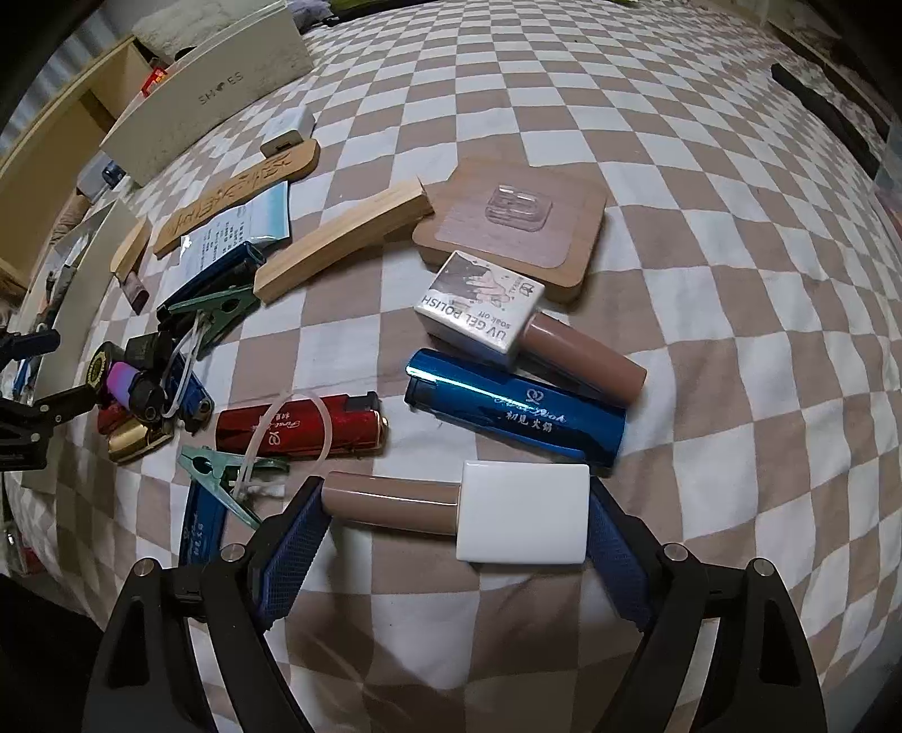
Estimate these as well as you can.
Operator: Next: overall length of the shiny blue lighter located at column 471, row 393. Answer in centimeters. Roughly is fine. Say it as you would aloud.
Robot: eight centimetres
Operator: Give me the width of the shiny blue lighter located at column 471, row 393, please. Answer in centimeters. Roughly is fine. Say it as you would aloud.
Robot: two centimetres
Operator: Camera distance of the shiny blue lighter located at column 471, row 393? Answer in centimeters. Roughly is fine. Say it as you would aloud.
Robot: twelve centimetres
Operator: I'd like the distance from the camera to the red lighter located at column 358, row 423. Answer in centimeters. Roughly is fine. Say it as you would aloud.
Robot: twelve centimetres
